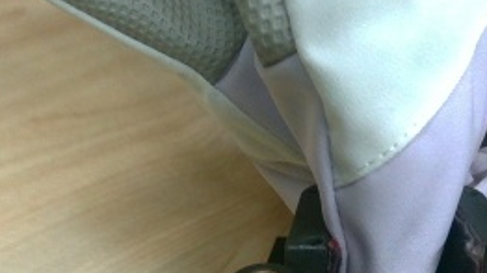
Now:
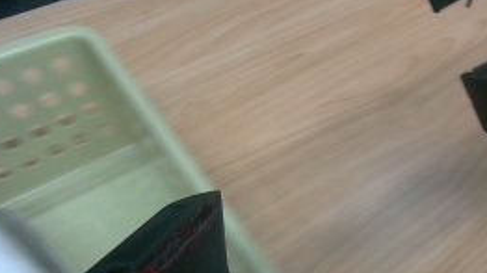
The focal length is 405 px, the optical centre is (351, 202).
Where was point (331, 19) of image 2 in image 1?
out of view
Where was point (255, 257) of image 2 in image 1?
out of view
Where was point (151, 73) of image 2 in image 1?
out of view
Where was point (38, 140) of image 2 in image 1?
out of view
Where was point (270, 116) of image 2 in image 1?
out of view
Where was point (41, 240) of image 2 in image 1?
out of view
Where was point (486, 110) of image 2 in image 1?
moved
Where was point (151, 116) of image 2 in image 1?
out of view
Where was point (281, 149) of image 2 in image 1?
out of view
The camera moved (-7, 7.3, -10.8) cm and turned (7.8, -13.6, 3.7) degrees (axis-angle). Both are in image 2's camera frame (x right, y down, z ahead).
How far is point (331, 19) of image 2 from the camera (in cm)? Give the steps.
Match in image 1: out of view, so can't triangulate
Depth ≈ 36.5 cm
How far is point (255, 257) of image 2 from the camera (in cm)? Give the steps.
Match in image 1: out of view, so can't triangulate
Depth ≈ 14.6 cm
